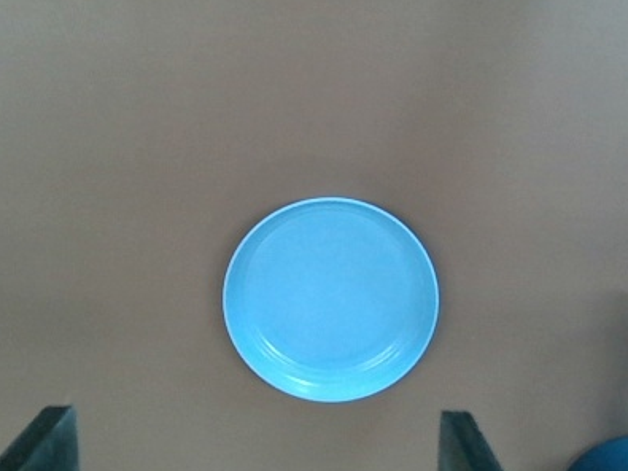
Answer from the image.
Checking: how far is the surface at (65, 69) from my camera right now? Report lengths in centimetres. 55.0 cm, roughly.
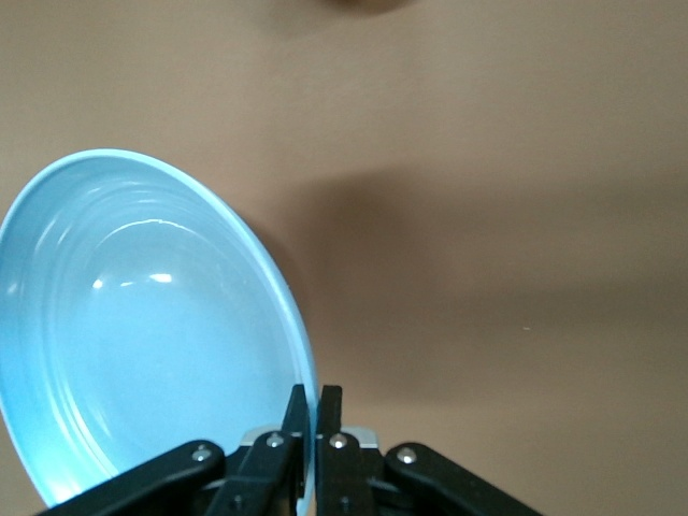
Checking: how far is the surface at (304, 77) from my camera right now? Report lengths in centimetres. 33.1 cm, roughly.
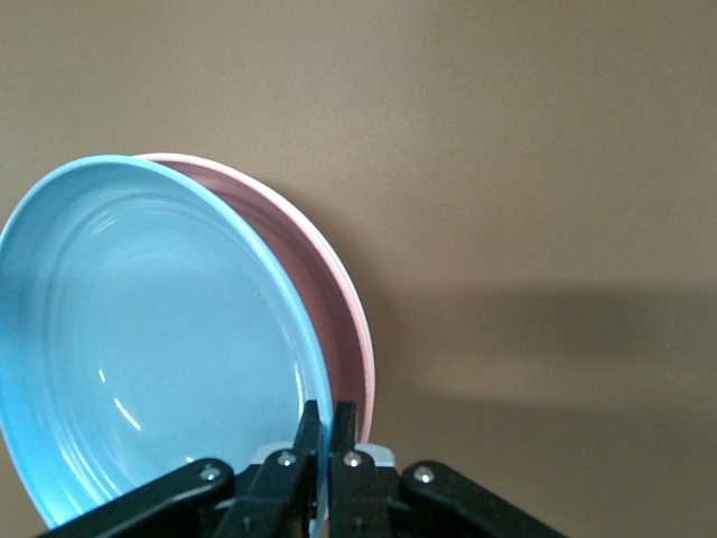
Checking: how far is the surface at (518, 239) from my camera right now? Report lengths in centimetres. 19.9 cm, roughly.
